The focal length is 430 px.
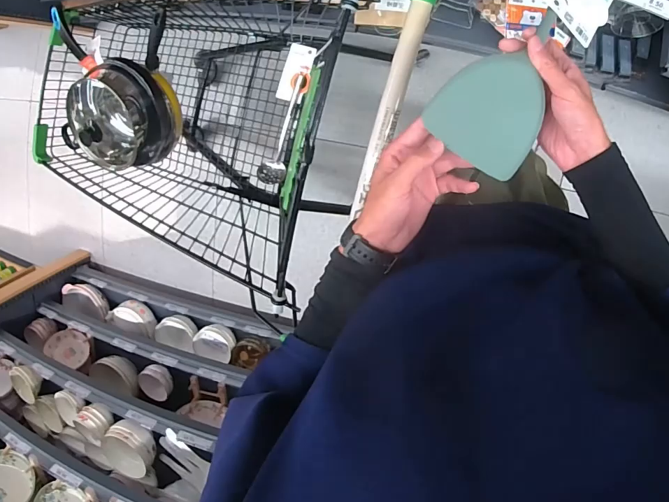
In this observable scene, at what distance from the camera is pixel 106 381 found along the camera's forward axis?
141.6cm

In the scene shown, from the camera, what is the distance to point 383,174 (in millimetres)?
393

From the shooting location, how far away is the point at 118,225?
1862 mm

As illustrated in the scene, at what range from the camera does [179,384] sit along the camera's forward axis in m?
1.424

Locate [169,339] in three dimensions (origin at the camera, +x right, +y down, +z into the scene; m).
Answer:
(-0.714, 0.372, 1.719)

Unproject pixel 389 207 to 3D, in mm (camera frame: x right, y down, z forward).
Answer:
(48, -38, 379)

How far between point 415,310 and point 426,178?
0.453ft

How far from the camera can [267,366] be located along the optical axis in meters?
0.458

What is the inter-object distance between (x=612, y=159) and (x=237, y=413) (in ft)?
1.396

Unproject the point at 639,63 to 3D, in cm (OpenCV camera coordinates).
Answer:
(99.9, -64.0, 108.4)

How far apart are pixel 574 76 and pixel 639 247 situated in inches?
6.69

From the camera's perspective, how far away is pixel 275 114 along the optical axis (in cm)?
107.0

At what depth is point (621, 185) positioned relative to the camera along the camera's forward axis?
322 mm

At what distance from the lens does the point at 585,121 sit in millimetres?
313

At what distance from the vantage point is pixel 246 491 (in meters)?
0.274
